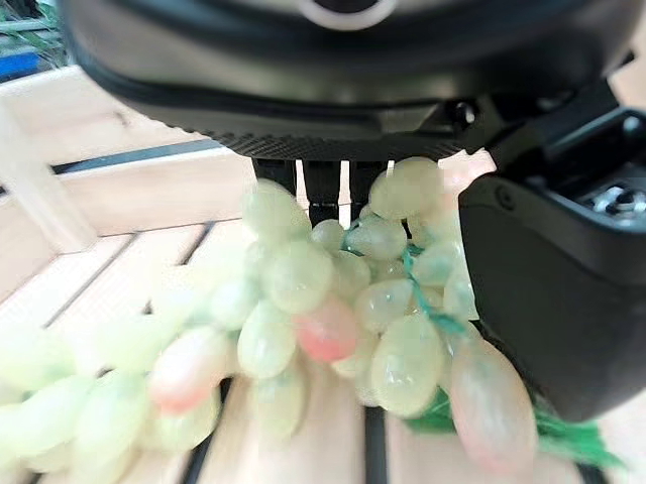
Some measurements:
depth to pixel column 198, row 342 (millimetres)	112
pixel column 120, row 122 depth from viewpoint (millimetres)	229
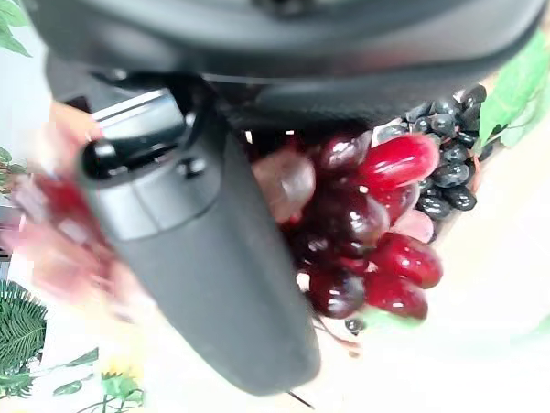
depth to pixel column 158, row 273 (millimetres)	56
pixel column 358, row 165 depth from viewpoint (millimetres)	100
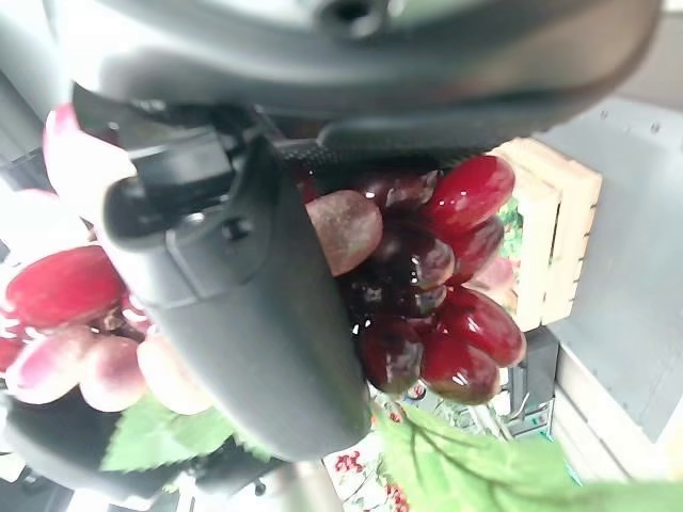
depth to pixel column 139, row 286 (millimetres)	51
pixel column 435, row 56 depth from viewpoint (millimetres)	44
